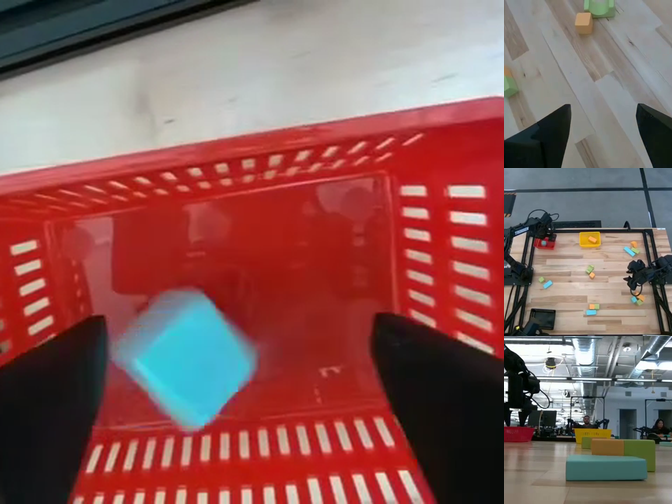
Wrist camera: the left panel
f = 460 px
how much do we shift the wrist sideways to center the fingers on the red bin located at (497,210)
right: 62 millimetres
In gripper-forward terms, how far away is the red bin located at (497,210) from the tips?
about 9 millimetres
